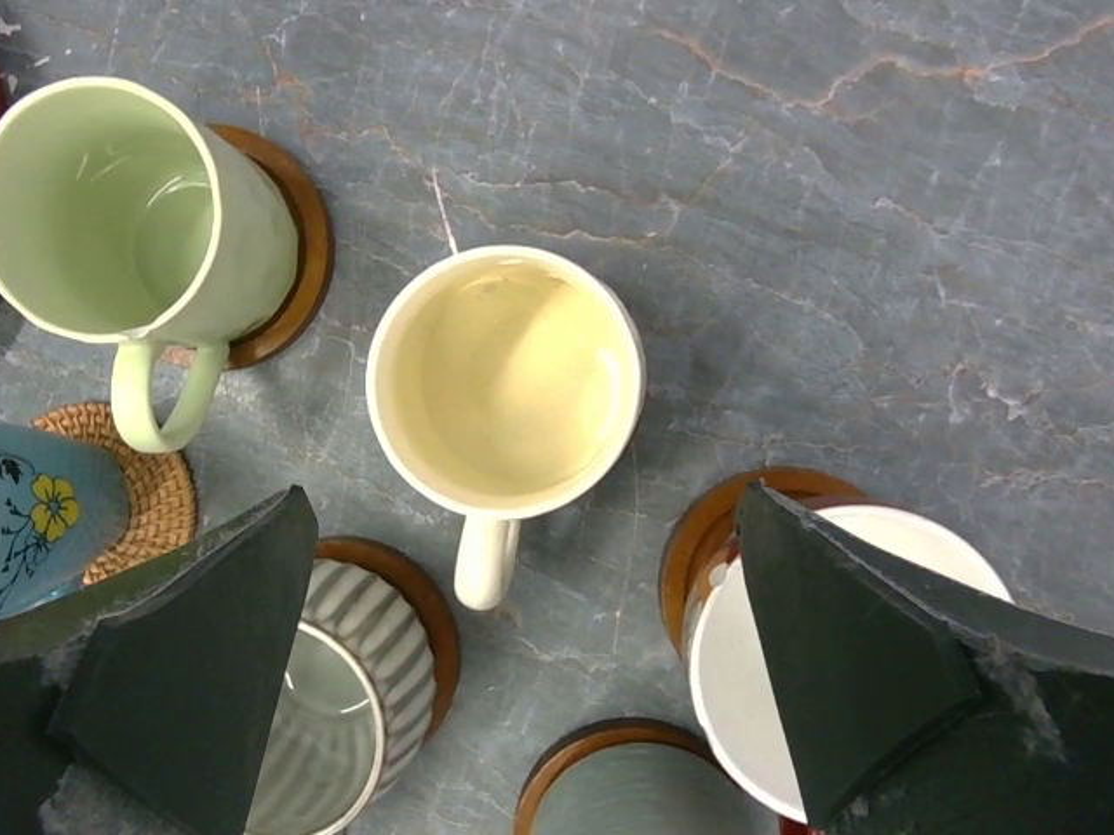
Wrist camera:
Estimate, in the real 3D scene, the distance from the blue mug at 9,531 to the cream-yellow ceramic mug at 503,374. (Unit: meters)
0.189 meters.
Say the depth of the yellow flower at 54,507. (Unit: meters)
0.273 meters.
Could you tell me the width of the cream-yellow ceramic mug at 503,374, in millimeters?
89 millimeters.
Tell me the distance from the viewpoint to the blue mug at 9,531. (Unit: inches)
9.8 inches.
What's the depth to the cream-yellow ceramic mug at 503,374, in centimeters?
32.8 centimeters.
